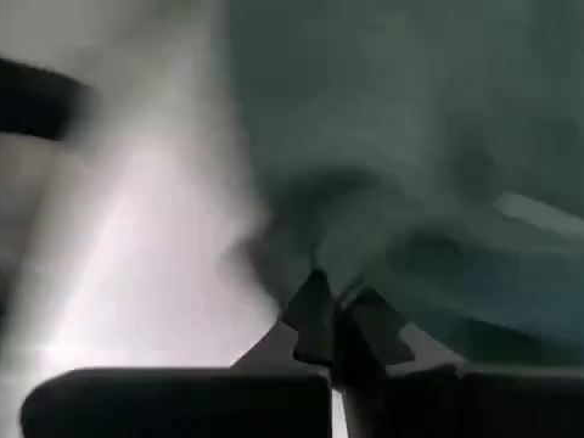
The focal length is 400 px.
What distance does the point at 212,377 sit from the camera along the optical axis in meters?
0.03

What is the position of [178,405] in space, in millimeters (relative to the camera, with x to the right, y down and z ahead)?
(-10, 16, 34)

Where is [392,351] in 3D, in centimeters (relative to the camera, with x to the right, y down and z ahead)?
(1.6, 2.1, 6.3)

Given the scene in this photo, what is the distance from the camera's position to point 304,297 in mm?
85

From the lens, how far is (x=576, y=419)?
0.112 feet

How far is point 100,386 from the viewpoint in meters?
0.03

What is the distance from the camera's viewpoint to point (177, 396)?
0.111ft

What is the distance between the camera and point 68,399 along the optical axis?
0.03m

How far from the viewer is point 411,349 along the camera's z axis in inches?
2.49

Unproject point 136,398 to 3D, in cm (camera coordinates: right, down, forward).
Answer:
(-1.4, 1.6, 3.4)

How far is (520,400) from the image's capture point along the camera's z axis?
0.03 metres

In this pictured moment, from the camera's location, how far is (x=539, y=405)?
0.111 ft
